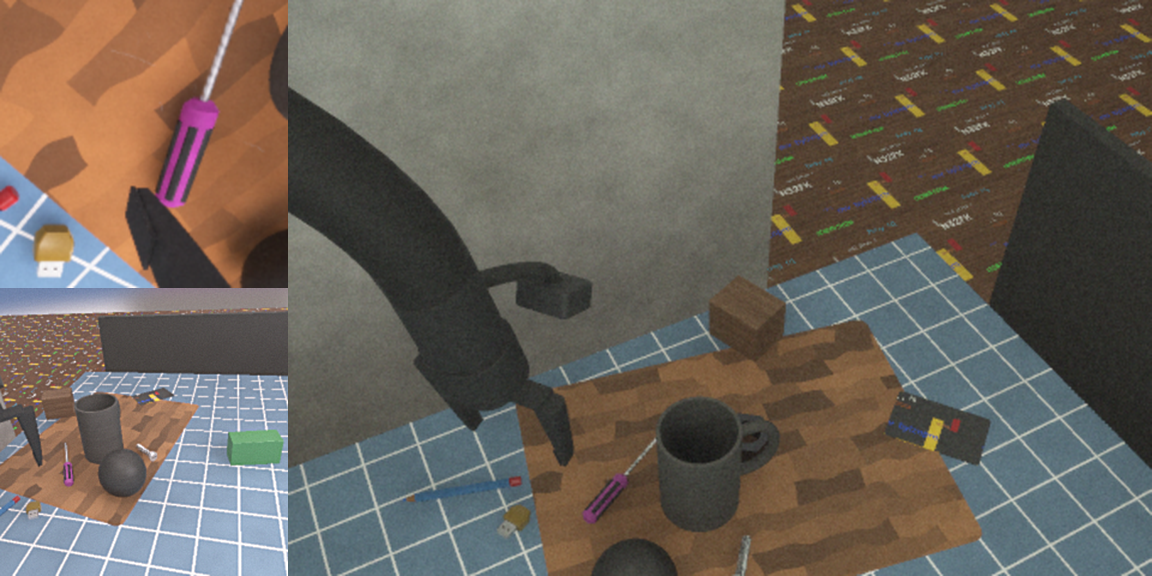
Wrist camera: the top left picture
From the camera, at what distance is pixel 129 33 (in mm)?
137

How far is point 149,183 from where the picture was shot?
6.82 inches

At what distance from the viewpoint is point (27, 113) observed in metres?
0.134

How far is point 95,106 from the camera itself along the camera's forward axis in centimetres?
14.5
